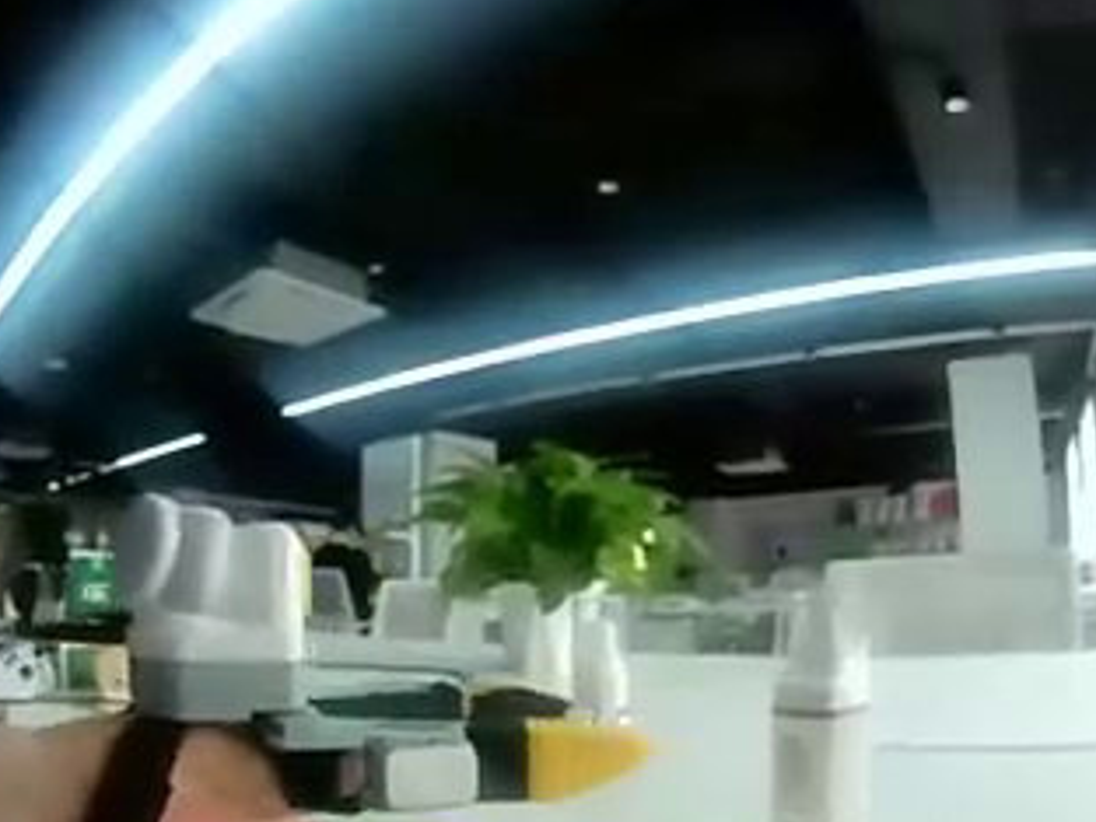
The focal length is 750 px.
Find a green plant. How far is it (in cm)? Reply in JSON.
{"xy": [558, 519], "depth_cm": 93.4}
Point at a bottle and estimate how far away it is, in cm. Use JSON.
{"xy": [821, 704], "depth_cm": 24.2}
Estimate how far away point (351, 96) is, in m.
2.45
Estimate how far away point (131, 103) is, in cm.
210.5
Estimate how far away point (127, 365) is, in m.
4.21
